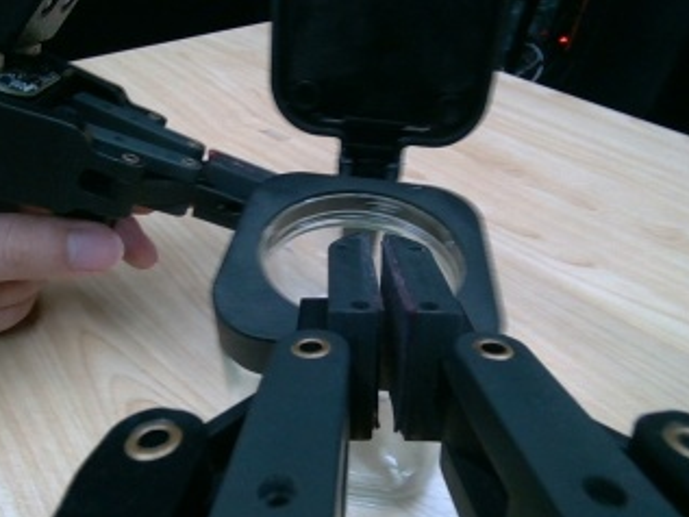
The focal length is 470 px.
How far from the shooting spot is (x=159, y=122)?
18.6 cm

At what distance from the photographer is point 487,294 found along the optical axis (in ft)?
0.34

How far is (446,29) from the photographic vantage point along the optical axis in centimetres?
14.5

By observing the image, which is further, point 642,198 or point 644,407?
point 642,198

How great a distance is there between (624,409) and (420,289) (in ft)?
0.52

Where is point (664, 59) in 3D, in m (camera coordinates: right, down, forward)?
(0.863, -0.538, 1.285)

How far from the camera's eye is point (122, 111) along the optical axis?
17.3 centimetres

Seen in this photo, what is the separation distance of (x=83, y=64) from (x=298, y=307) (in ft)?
1.45

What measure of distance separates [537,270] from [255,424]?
0.755 ft

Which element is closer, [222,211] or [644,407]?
[222,211]

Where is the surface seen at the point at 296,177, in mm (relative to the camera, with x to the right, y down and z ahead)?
(-16, -27, 154)

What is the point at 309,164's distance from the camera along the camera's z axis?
0.32m

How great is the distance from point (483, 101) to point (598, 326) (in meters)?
0.13

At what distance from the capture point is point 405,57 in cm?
15.0

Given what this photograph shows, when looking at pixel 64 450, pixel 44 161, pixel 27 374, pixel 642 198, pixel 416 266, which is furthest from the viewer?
pixel 642 198

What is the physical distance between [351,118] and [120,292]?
0.458 feet

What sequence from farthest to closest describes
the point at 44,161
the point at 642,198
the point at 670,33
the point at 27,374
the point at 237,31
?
1. the point at 670,33
2. the point at 237,31
3. the point at 642,198
4. the point at 27,374
5. the point at 44,161

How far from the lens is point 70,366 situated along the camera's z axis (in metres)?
0.19

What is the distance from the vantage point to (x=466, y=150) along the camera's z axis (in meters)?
0.35

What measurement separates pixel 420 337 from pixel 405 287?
12 millimetres

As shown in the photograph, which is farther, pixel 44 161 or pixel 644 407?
pixel 644 407

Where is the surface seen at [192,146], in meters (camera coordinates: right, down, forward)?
(-0.057, -0.042, 0.176)

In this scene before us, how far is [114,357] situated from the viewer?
194 mm
